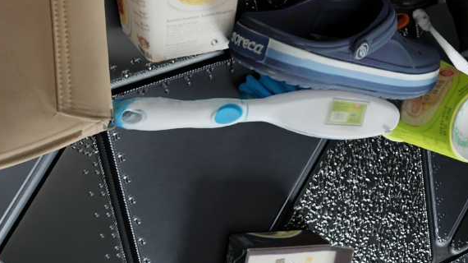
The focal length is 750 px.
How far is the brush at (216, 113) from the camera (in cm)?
69.3
